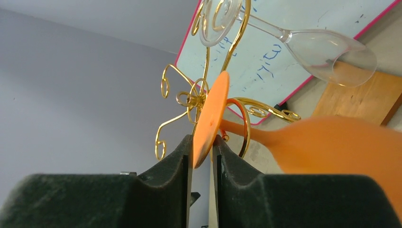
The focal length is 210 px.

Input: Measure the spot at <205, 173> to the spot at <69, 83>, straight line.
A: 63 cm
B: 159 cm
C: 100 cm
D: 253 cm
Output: A
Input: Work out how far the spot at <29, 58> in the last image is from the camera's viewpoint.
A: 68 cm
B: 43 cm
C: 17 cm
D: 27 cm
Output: A
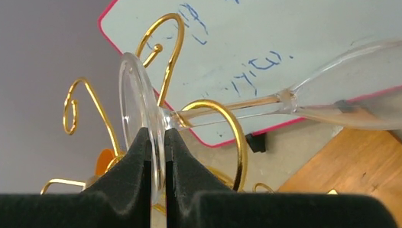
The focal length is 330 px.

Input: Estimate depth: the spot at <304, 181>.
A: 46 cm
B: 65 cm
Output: A
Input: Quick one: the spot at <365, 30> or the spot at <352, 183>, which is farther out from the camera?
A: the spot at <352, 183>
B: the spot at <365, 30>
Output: A
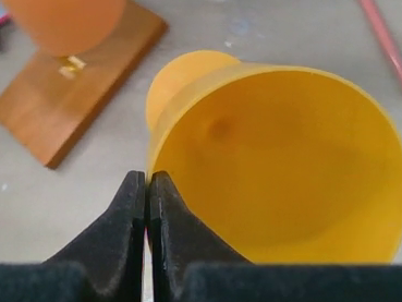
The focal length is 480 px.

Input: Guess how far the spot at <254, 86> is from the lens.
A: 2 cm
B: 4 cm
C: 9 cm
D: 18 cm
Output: D
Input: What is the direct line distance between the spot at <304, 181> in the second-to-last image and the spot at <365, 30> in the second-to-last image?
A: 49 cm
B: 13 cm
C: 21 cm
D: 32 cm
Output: C
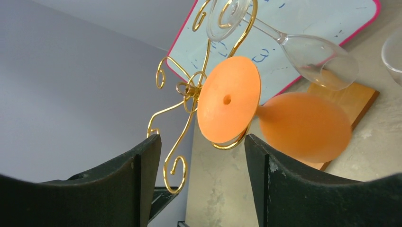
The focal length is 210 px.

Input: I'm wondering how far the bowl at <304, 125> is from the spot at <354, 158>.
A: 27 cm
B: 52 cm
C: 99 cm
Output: A
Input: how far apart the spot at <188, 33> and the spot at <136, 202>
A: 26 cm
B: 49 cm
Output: B
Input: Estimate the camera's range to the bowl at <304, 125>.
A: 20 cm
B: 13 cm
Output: A
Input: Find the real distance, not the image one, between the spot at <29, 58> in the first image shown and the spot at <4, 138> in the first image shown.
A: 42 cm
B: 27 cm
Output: B
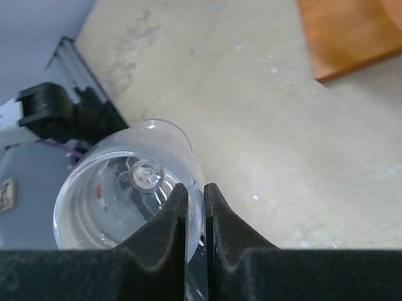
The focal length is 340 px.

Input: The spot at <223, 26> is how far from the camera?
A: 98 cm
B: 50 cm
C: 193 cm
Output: B
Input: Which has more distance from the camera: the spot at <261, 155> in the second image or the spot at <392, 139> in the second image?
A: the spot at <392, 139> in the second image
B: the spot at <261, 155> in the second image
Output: B
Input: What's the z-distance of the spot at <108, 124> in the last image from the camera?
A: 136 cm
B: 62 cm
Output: B
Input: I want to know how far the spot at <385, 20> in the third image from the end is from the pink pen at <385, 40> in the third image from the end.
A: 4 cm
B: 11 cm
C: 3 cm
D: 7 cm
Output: C
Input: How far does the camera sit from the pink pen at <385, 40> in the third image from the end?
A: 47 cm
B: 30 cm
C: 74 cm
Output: A
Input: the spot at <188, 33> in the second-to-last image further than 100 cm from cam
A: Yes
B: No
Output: B
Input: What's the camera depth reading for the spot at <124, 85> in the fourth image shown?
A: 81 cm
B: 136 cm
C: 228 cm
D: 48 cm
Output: A
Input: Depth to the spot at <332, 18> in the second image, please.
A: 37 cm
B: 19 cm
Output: A
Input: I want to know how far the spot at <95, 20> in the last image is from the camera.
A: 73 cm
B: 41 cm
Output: A
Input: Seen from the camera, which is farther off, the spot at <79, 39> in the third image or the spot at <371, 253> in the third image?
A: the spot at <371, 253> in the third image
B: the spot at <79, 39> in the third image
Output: B
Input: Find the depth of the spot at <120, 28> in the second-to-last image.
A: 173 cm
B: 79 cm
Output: B
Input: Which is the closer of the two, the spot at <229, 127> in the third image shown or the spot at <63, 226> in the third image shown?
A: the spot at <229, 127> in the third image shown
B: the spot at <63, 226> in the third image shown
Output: A
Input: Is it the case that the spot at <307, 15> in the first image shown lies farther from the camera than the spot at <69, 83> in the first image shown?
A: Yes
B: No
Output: B
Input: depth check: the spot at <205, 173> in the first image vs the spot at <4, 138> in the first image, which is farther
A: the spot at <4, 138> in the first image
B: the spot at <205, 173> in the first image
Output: B
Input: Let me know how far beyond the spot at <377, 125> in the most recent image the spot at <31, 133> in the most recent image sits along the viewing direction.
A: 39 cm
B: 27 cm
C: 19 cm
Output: C
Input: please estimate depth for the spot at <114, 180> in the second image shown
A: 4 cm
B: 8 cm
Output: B
